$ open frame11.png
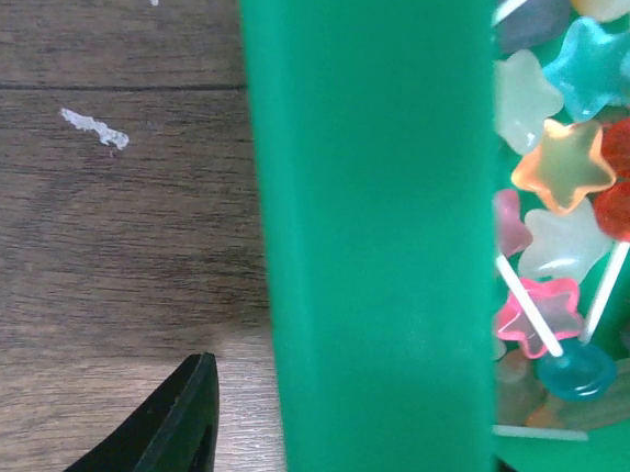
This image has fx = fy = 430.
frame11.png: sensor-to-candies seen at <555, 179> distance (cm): 9.1
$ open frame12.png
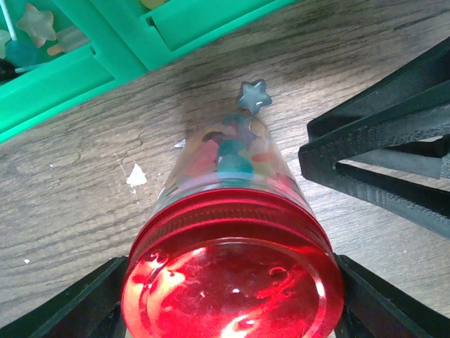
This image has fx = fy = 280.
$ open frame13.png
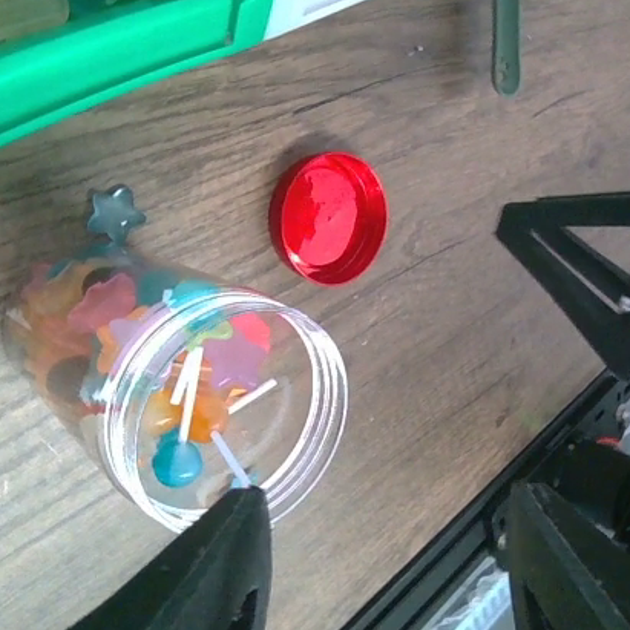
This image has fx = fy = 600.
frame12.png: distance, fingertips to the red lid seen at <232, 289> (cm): 1.9
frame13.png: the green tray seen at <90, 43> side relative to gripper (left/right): left
